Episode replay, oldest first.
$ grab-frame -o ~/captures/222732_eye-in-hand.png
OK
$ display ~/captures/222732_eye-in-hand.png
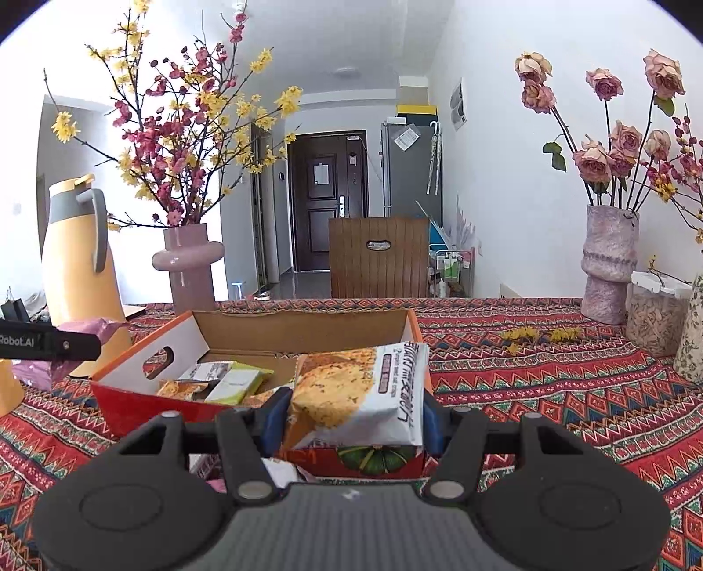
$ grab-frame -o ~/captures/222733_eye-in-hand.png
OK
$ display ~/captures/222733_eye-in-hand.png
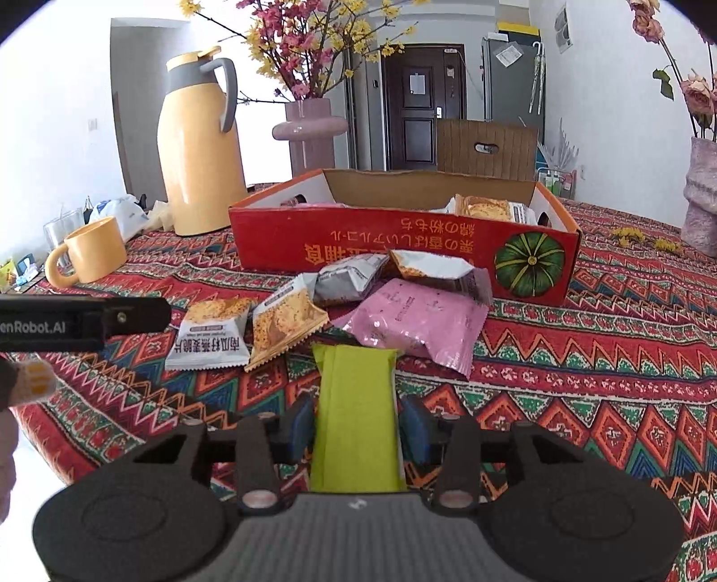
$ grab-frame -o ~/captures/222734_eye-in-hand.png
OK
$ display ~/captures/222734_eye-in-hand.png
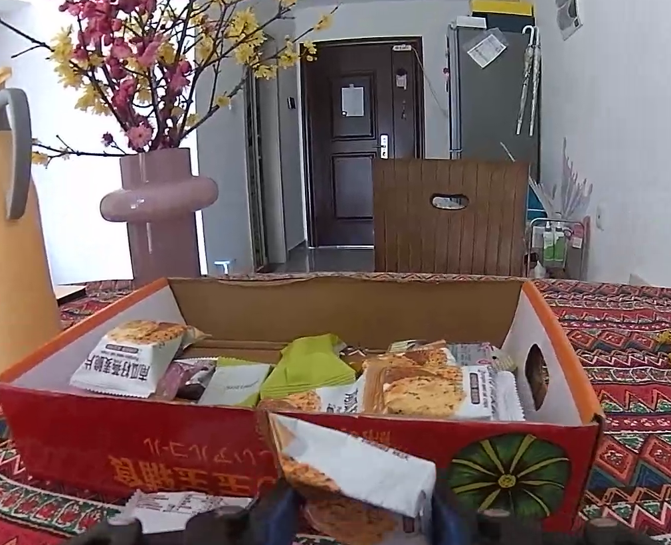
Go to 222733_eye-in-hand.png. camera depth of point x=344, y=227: 27.2 cm.
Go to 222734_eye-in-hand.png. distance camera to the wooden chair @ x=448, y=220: 120.0 cm.
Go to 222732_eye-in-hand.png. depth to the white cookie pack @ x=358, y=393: 11.6 cm.
